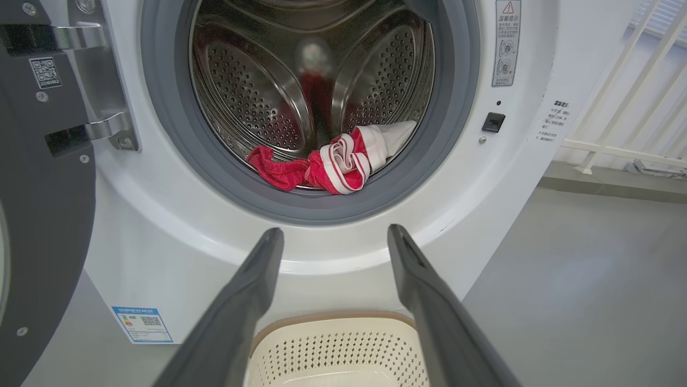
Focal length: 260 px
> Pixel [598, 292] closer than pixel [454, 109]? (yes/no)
No
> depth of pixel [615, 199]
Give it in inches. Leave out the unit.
47
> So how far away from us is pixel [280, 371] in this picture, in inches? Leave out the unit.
16
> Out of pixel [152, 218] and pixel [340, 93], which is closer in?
pixel [152, 218]
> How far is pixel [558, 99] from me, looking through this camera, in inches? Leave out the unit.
11
